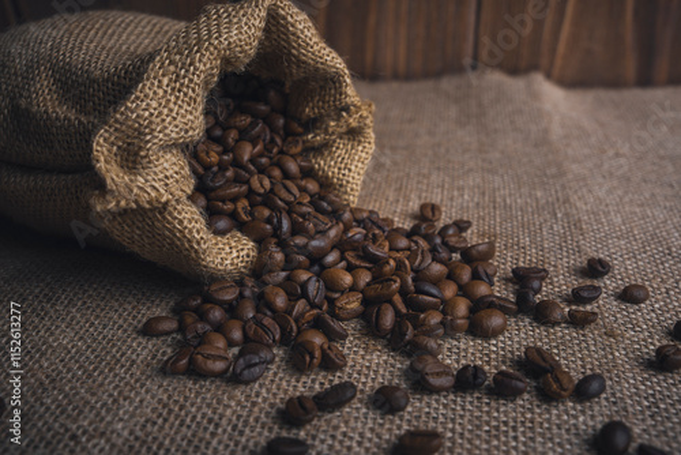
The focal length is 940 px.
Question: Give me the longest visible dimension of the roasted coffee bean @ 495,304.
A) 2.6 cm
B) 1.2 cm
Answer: B)

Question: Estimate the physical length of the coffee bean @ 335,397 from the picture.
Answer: 1.1 cm

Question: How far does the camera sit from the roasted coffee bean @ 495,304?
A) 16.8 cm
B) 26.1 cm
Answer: B)

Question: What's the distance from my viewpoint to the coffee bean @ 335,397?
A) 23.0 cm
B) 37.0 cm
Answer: A)

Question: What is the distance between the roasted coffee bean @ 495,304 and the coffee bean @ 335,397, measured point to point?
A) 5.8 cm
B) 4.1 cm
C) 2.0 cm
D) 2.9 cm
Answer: A)

